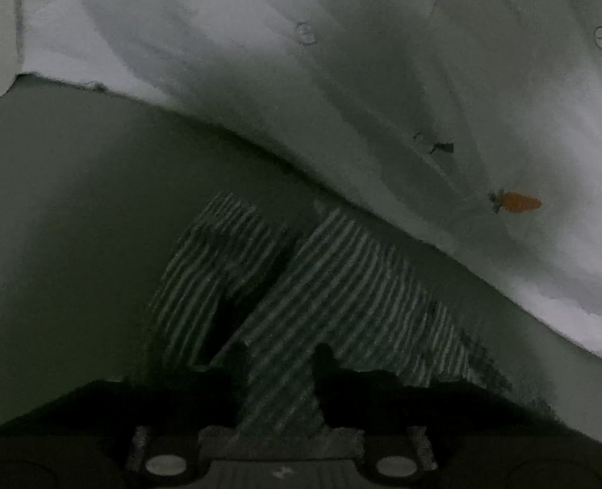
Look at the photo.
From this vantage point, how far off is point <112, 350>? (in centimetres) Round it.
Close to 27 cm.
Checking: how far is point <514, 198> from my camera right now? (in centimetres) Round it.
I'd estimate 43 cm.
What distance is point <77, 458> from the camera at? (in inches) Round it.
Approximately 2 in.
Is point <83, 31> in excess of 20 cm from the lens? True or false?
True.
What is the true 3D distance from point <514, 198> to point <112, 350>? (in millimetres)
464 mm
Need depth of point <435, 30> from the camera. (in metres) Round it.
I'd estimate 0.35 m.
